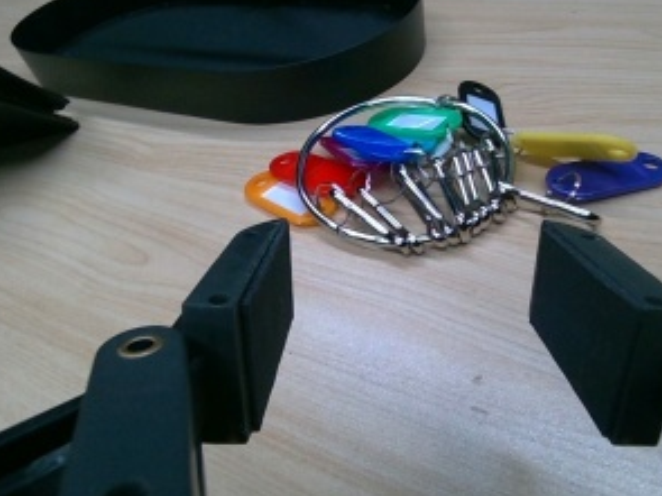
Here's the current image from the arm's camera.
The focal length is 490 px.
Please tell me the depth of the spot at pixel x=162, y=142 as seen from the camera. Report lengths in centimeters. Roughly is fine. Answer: Approximately 26 cm
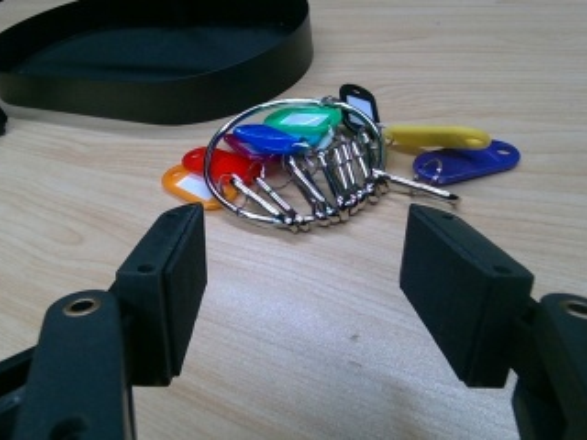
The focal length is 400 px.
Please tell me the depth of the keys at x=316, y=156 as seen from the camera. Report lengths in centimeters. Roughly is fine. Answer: Approximately 18 cm
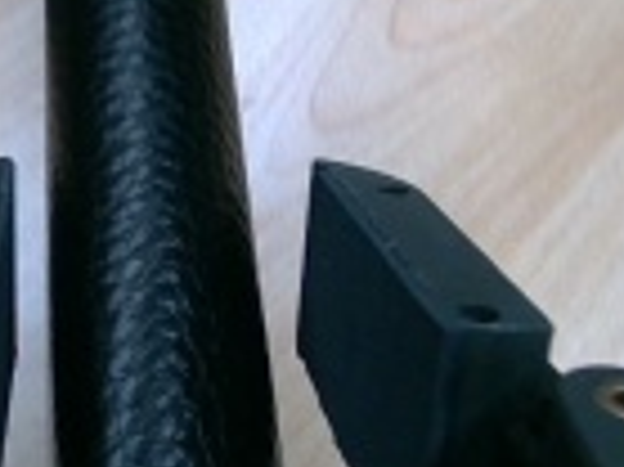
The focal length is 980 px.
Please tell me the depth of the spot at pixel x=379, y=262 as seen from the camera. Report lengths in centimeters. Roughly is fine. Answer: Approximately 9 cm
